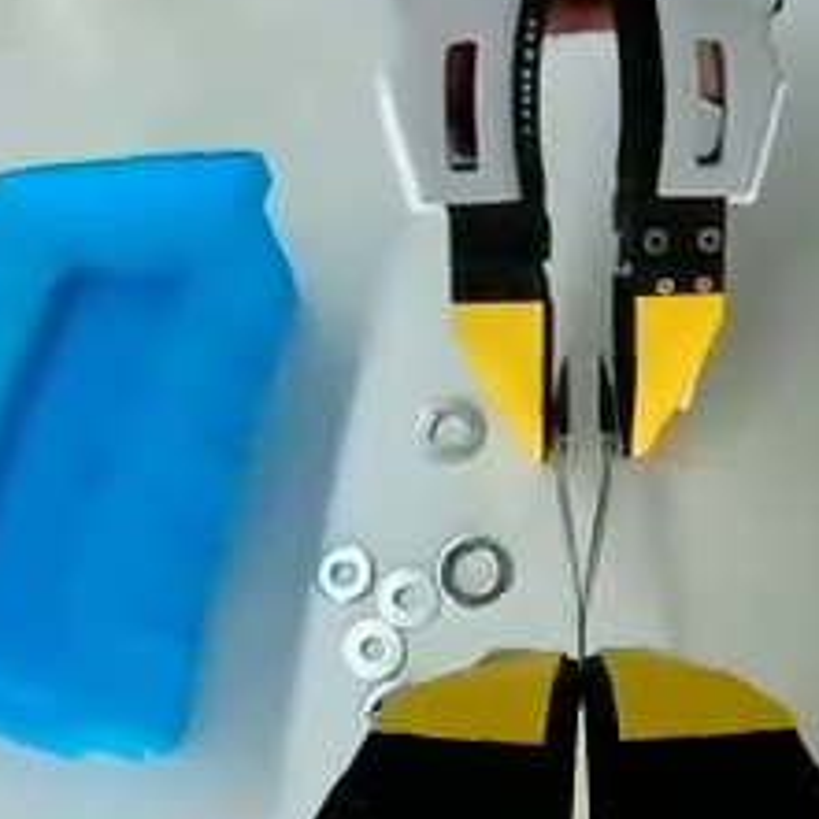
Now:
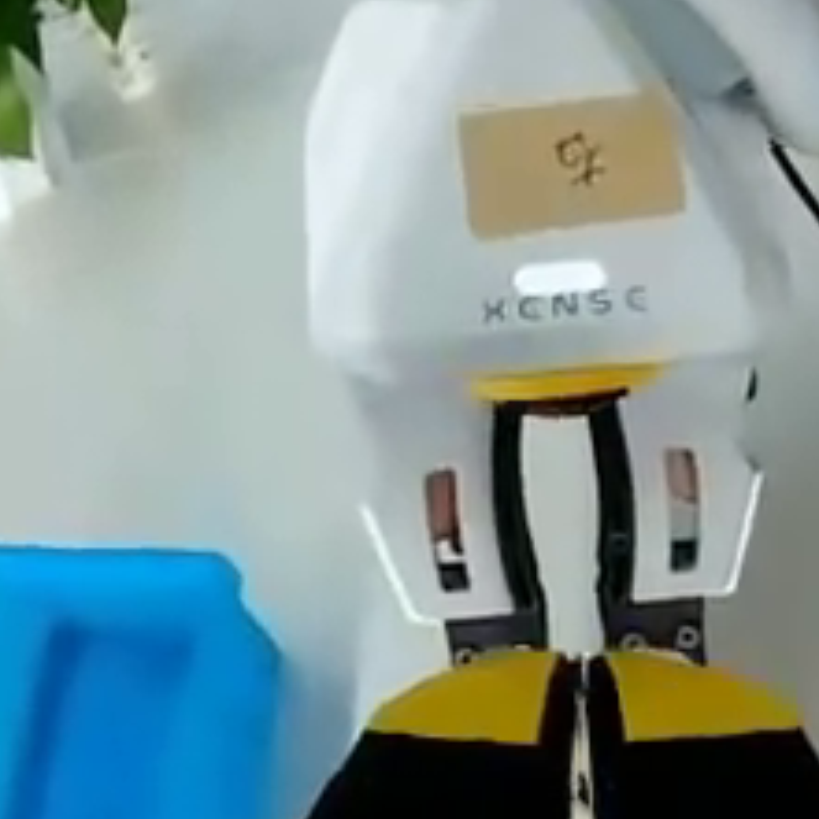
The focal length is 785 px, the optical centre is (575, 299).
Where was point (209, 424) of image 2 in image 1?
[257, 91]
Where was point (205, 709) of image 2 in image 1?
[209, 309]
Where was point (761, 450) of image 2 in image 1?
out of view
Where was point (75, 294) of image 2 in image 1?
out of view
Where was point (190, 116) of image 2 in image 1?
out of view
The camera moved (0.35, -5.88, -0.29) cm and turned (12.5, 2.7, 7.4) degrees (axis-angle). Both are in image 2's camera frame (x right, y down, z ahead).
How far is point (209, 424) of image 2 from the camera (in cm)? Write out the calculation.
In image 1: (257, 91)
Lens distortion: too large to triangulate
Depth ≈ 32.6 cm
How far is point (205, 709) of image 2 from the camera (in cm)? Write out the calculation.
In image 1: (209, 309)
Lens distortion: too large to triangulate
Depth ≈ 17.8 cm
